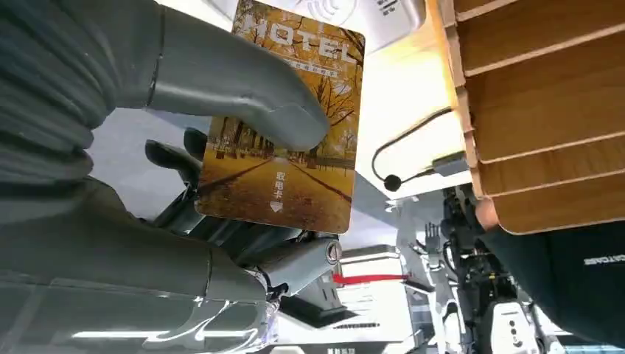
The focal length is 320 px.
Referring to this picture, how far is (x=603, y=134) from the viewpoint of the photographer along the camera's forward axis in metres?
0.140

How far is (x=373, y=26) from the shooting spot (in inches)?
6.98

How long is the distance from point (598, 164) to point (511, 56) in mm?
87

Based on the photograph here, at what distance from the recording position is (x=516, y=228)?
200 mm

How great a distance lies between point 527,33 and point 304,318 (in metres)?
1.368

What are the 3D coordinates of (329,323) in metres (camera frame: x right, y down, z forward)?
(0.068, 0.612, 1.349)

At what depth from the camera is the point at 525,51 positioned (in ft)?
0.402

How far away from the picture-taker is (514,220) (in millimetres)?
201

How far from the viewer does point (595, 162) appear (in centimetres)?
16.1

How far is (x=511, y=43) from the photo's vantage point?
0.126m

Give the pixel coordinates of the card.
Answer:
[278, 177]

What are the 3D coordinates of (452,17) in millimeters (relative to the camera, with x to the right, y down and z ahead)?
(47, -55, 107)

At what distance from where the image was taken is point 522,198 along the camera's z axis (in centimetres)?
20.3
